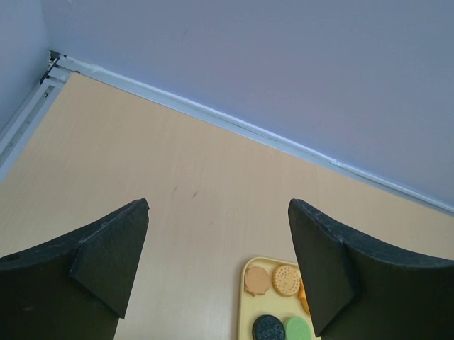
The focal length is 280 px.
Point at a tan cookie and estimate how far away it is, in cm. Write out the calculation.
Location: (286, 276)
Endpoints: (285, 265), (285, 296)
Span in pixels = 296 − 265 = 31 px
Real span ≈ 4.7 cm
Distance = focal length × real span ÷ span in pixels = 280 × 4.7 ÷ 31 = 42.5 cm
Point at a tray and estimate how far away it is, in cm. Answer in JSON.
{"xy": [272, 304], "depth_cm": 41.9}
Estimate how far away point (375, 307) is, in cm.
6.6
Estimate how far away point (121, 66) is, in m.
0.506
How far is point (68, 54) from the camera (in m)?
0.494
